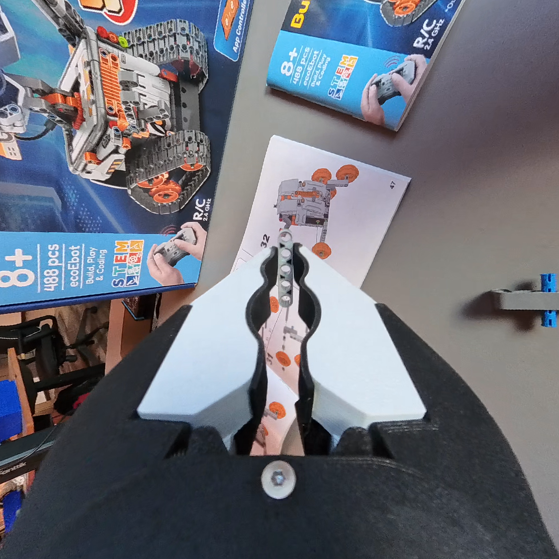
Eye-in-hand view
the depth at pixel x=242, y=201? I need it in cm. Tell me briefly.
Relative to the camera, pixel x=242, y=201 sits at a depth of 27.4 cm.
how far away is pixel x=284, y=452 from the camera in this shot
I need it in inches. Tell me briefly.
Pixel x=284, y=452 has a depth from the camera of 10.5 in.
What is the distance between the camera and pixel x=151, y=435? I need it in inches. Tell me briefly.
From the lens, pixel x=151, y=435 is about 2.4 in away.
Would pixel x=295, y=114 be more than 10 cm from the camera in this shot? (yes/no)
yes
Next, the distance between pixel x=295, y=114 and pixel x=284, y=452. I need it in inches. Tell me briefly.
The distance from pixel x=295, y=114 to pixel x=284, y=452 is 11.3 in.
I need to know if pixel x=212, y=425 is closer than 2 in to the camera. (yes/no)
no
